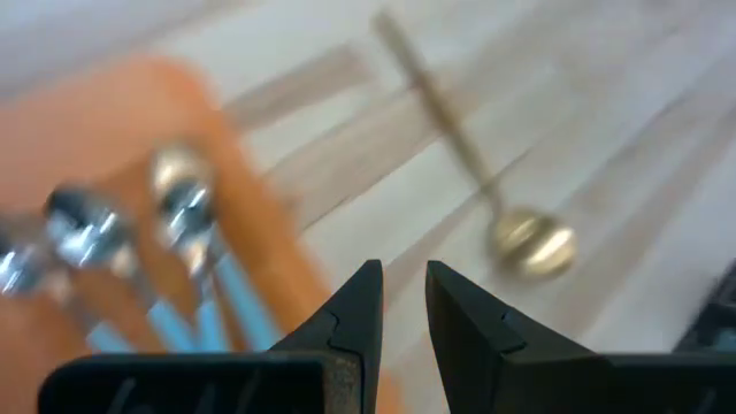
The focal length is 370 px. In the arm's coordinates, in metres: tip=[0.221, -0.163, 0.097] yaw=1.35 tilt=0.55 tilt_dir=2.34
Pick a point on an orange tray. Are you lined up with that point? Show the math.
Orange tray: pixel (139, 162)
Spot straight below the gripper: (328, 263)
Offset right in the picture ≈ -0.100 m
Offset up in the picture ≈ 0.052 m
Picture right, in the arm's axes = (cos(yaw), sin(yaw)) = (cos(1.35), sin(1.35)) = (0.219, 0.976)
Picture up, in the arm's axes = (-sin(yaw), cos(yaw)) = (-0.976, 0.219)
Move = offset right × picture right + offset up × picture up = -0.100 × (0.219, 0.976) + 0.052 × (-0.976, 0.219) = (-0.073, -0.086) m
Goal = tip + move = (0.221, -0.163) + (-0.073, -0.086) = (0.148, -0.249) m
Length of the move = √((-0.073)² + (-0.086)²) = 0.113 m
Lined up (within 0.02 m)? 0.113 ≥ 0.02, so no
